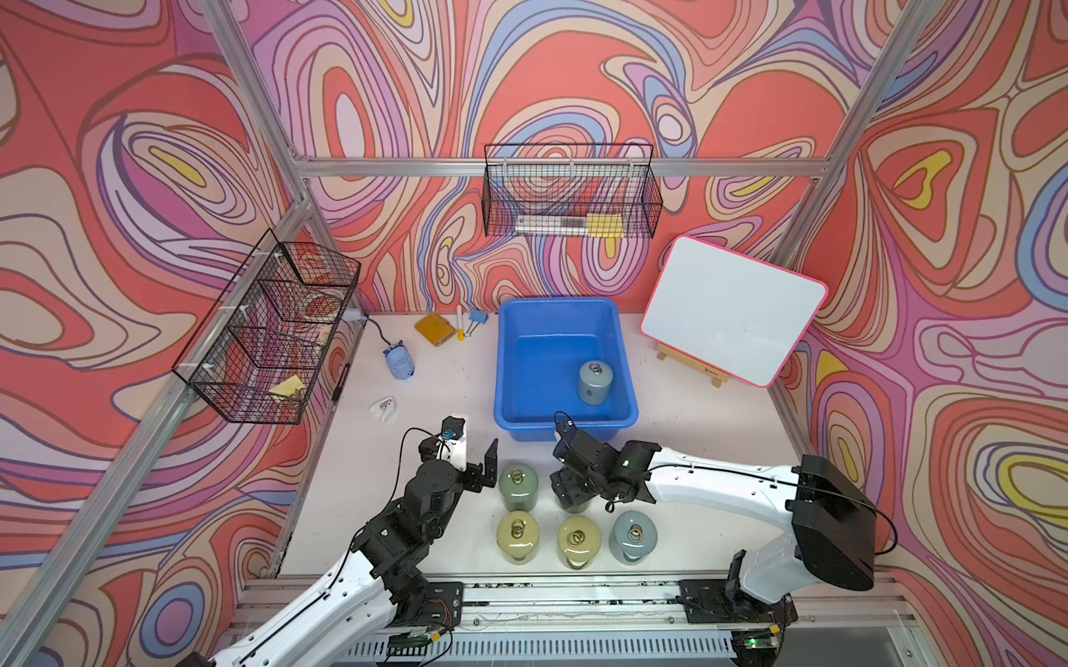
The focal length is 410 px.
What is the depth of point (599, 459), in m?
0.632
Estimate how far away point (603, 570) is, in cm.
80.1
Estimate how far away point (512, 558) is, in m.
0.760
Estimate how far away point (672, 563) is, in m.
0.802
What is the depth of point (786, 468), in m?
0.476
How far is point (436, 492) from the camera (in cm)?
56.2
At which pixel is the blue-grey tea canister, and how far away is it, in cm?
(633, 534), 74.0 cm
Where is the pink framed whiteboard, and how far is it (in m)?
(745, 327), 0.974 m
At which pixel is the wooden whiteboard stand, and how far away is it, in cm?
(719, 379), 102.6 cm
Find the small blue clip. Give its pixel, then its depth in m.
(479, 317), 1.212 m
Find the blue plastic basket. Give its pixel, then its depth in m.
(542, 346), 1.176 m
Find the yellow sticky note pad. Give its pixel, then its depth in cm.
(434, 327), 118.1 cm
